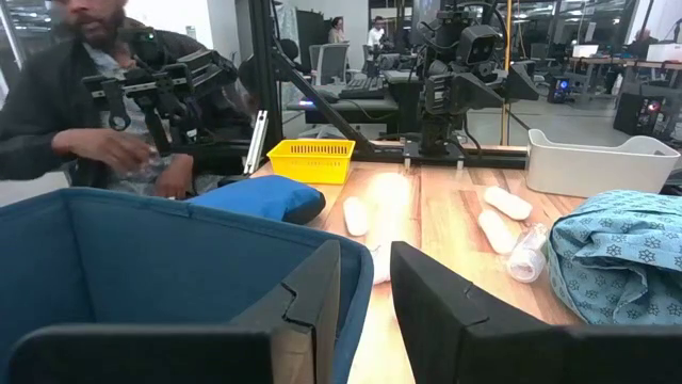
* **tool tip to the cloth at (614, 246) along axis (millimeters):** 137
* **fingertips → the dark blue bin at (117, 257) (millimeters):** 248
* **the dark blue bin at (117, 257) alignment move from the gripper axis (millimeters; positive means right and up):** [-185, -87]
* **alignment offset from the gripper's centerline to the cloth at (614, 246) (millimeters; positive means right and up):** [201, -75]
